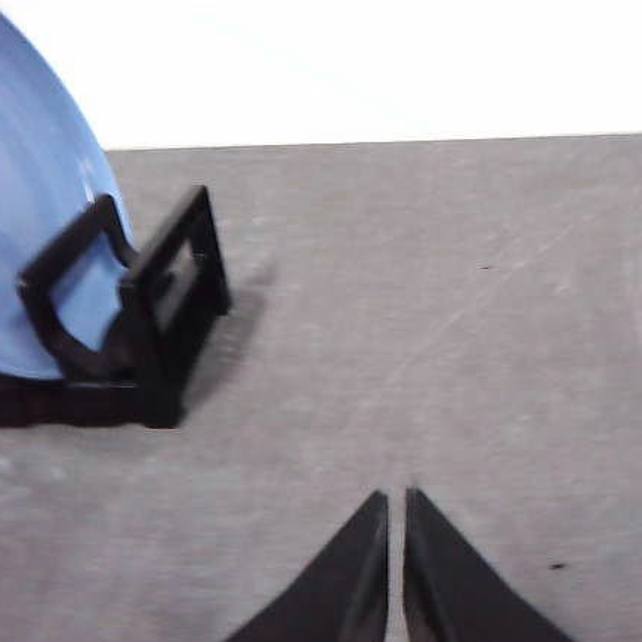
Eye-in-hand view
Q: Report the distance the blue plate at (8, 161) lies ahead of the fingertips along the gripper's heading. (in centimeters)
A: 26.5 cm
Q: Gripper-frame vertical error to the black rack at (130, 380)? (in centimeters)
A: Down: 5.7 cm
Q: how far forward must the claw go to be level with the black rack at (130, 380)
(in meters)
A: 0.191 m
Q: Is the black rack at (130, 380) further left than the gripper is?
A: Yes
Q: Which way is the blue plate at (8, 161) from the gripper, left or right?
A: Left
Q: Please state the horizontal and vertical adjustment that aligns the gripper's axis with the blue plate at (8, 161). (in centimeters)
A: Left: 20.5 cm / up: 3.8 cm
